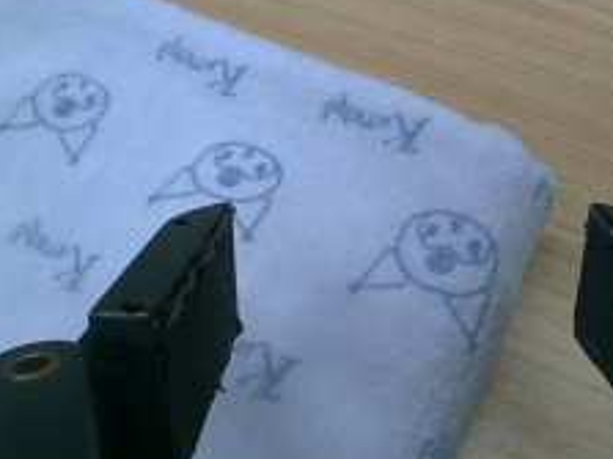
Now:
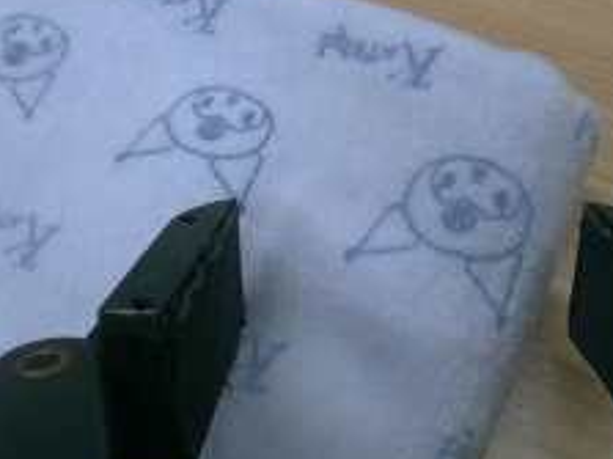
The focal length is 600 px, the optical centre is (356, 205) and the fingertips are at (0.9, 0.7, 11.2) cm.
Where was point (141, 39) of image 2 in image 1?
[172, 99]
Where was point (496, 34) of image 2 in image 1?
[472, 104]
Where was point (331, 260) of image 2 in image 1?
[338, 291]
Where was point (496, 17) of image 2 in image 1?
[472, 84]
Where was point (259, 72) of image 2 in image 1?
[272, 131]
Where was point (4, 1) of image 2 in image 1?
[55, 61]
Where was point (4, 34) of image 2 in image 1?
[55, 89]
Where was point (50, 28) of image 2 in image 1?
[94, 86]
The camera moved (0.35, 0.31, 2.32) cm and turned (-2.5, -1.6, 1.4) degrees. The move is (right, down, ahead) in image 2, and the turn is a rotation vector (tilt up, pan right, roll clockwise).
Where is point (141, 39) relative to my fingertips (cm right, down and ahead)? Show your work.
Match in image 1: (172, 99)
Lens distortion: small
Corrected for the turn = (172, 99) rotated by (2.5, 1.6, -1.4) degrees = (186, 77)
Shift in x = 186 - 141 = 45 px
Pixels from centre = 186 - 356 = -170 px
Depth = (focal length * move right - pixels from centre * move ahead) / shift = (600 * 0.35 - (-170) * 2.32) / 45 = (210 - (-394.4)) / 45 = 604.4 / 45 = 13.4 cm
Right of the camera = (x - centre x) * depth / focal length = (141 - 356) * 13.4 / 600 = -4.8 cm
Down from the camera = (y - centre y) * depth / focal length = (39 - 205) * 13.4 / 600 = -3.7 cm
Offset = (right, down, depth) - fingertips = (-4.8, -3.7, 13.4) - (0.9, 0.7, 11.2) = (-5.7, -4.4, 2.2) cm
Between the fingers? no
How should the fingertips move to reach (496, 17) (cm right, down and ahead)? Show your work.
Match in image 1: (472, 84)
Lens distortion: small
Corrected for the turn = (472, 84) rotated by (2.5, 1.6, -1.4) degrees = (487, 53)
Shift in y = 53 - 17 = 36 px
Pixels from centre = 53 - 205 = -152 px
Depth = (focal length * move down - pixels from centre * move ahead) / shift = (600 * 0.31 - (-152) * 2.32) / 36 = (186 - (-352.64)) / 36 = 538.64 / 36 = 15.0 cm
Right of the camera = (x - centre x) * depth / focal length = (496 - 356) * 15.0 / 600 = 3.5 cm
Down from the camera = (y - centre y) * depth / focal length = (17 - 205) * 15.0 / 600 = -4.7 cm
Offset = (right, down, depth) - fingertips = (3.5, -4.7, 15.0) - (0.9, 0.7, 11.2) = (2.6, -5.4, 3.8) cm
Between the fingers? no
